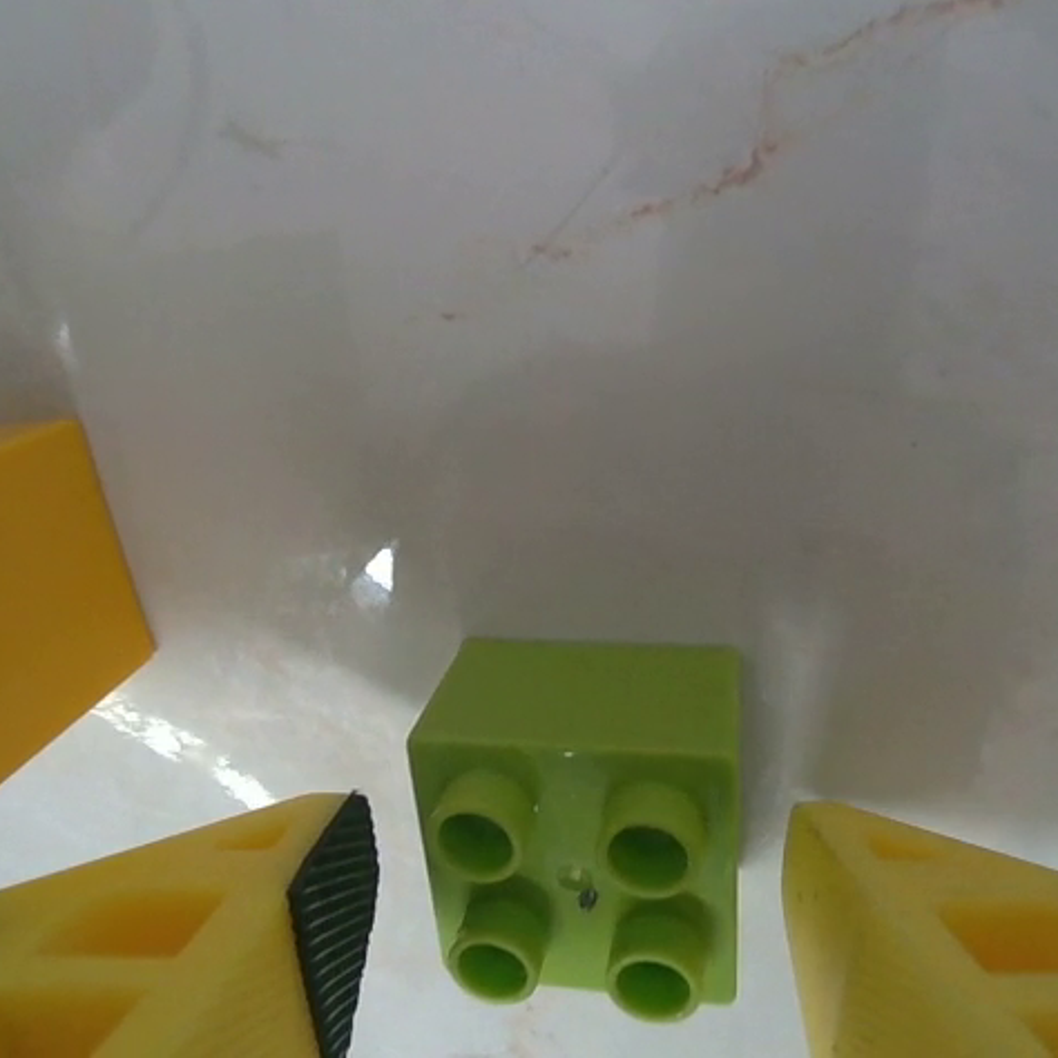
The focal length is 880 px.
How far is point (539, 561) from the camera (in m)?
0.096
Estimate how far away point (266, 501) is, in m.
0.099
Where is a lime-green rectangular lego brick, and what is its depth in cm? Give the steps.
Position in the image: (536, 695)
Endpoints: (438, 688), (737, 703)
Apparent size = √((737 − 438)² + (703 − 688)²) = 299 px
Real size ≈ 3.0 cm
Depth = focal length × real size ÷ apparent size = 880 × 3.0 ÷ 299 = 8.8 cm
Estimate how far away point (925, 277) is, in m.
0.078
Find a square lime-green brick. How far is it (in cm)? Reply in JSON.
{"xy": [572, 762], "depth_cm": 8.0}
